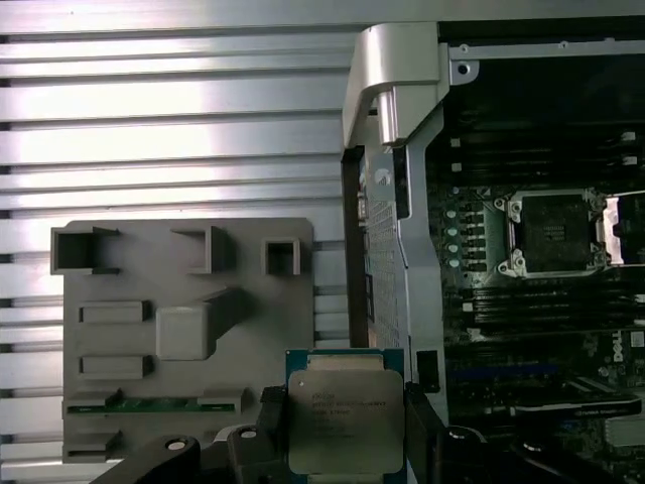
Work out how far the cpu near (x=345, y=417) is from the camera's viewpoint. Use cm. 15 cm.
The fixture plate near (x=182, y=334) — depth (cm)? 21 cm.
what is distance of pixel (x=576, y=379) to the camera
Use cm. 31 cm.
